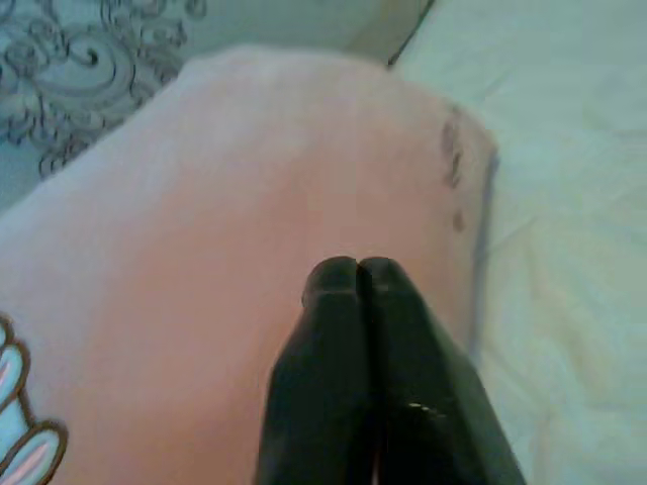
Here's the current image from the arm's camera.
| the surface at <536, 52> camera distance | 48.4 cm |
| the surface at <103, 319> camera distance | 14.7 cm |
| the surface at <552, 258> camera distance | 25.7 cm |
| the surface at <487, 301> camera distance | 24.9 cm |
